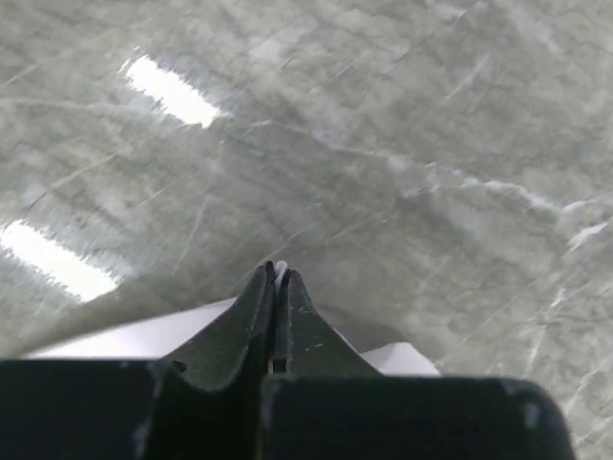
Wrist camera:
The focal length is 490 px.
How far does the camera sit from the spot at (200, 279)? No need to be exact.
20 cm.

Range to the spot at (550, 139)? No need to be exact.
22 cm.

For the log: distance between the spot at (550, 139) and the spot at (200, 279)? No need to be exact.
17 cm.

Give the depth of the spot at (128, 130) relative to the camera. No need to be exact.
19 cm.

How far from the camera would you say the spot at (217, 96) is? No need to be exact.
19 cm.

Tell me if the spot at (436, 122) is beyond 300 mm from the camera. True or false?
False.

